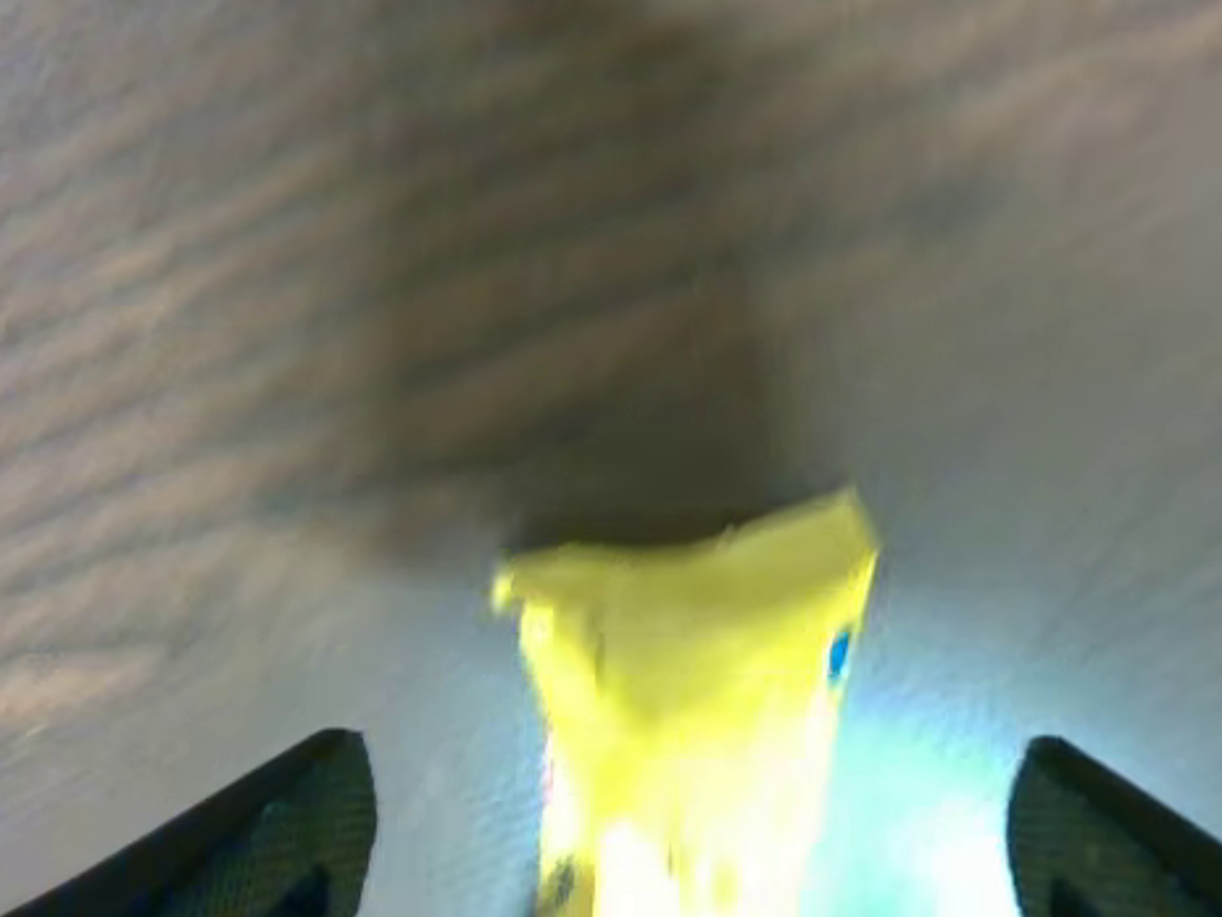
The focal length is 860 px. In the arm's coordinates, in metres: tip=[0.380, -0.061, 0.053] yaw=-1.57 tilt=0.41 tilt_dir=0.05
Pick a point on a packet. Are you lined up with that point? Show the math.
Packet: pixel (693, 670)
Spot straight below the gripper: (686, 678)
Offset right in the picture ~ 0.001 m
Offset up in the picture ~ 0.001 m
Picture right, in the arm's axes = (cos(yaw), sin(yaw)) = (cos(-1.57), sin(-1.57)) = (0.001, -1.000)
Picture up, in the arm's axes = (-sin(yaw), cos(yaw)) = (1.000, 0.001)
Move = offset right * picture right + offset up * picture up = 0.001 * (0.001, -1.000) + 0.001 * (1.000, 0.001) = (0.001, -0.001) m
Goal = tip + move = (0.380, -0.061) + (0.001, -0.001) = (0.381, -0.062) m
Distance to move = sqrt(0.001**2 + (-0.001)**2) = 0.001 m
Lined up (within 0.02 m)? 0.001 < 0.02, so yes
